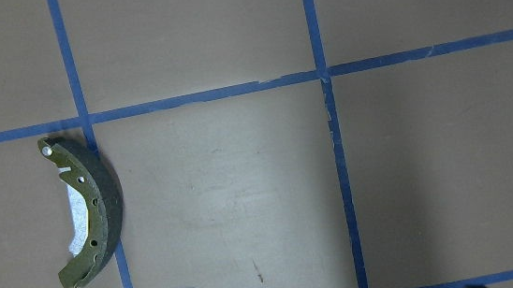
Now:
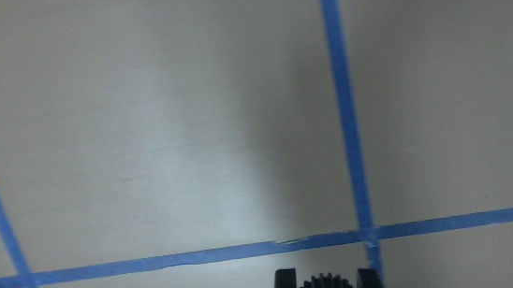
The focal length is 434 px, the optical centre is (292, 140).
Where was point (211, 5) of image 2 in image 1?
out of view
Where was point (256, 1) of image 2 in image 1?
out of view
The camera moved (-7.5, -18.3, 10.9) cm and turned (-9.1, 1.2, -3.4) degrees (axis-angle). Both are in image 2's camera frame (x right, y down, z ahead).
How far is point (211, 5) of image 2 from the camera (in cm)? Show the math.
Same point in image 1: out of view, so can't triangulate
Depth by eye: about 25.5 cm
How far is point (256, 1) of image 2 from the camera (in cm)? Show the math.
Same point in image 1: out of view, so can't triangulate
Depth by eye: about 25.4 cm
